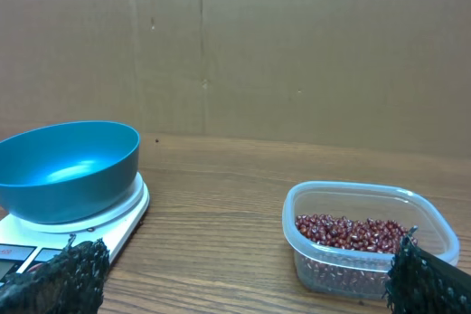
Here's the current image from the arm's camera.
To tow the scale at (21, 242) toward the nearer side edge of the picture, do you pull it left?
yes
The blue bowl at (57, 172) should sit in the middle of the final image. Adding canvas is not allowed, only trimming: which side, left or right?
right
